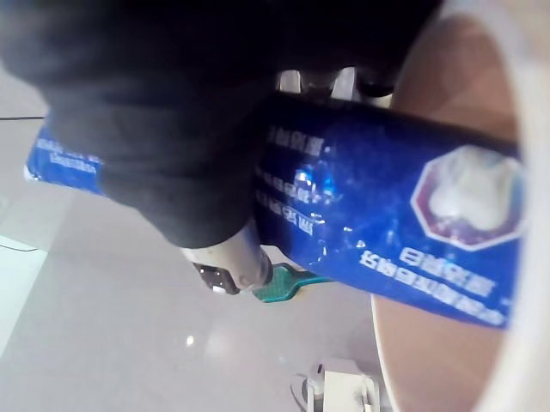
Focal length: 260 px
Q: What is the depth value of the surface at 168,188? Report lengths in millimeters. Just the number.
A: 62
Q: Distance of the surface at 410,183 from the lens? Report lengths in millimeters. Just the number.
A: 64
Q: In three-dimensional space, how far apart are the surface at 410,183 and the surface at 168,188? Report lengths in millimeters. Just the number.
A: 59
Q: Could you estimate how far the surface at 342,162 is from the camera? Report lengths in millimeters. Just the number.
A: 70
Q: Camera-wise, the surface at 397,177 or the surface at 458,360, which is closer?
A: surface at 397,177
Q: Could you check which is nearer to the camera, the surface at 323,239 or the surface at 402,323?
A: surface at 323,239
Q: So how far is the surface at 402,323 from the surface at 323,239? Report lengths in millimeters. Just the number.
A: 81
